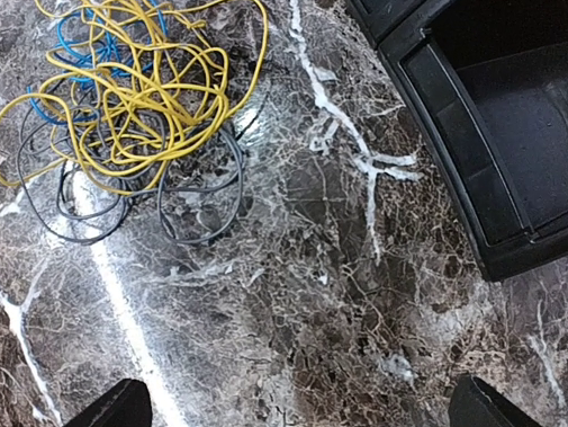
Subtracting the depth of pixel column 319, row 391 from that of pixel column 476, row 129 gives -0.9 in.
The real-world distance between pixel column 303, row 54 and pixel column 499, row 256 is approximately 5.8 in.
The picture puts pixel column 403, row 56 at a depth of 6.2 in.
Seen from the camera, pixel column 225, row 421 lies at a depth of 6.4 in.
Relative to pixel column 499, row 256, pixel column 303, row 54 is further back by 2.8 in.
